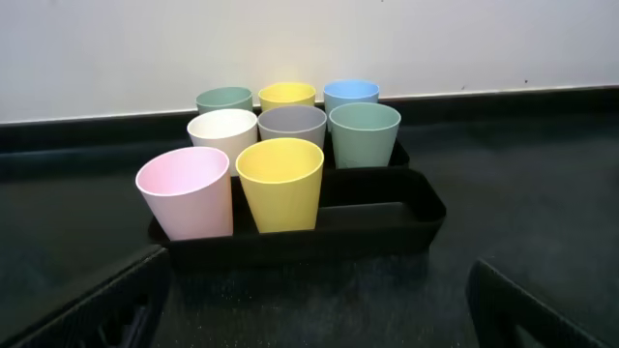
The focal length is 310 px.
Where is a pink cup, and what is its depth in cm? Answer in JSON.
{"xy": [186, 194], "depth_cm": 23.1}
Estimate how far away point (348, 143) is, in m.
0.327
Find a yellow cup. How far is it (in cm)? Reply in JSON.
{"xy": [281, 184], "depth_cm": 23.6}
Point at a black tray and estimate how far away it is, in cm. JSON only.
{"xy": [426, 207], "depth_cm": 30.2}
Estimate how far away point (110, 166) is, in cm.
44.2
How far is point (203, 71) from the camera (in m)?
0.451
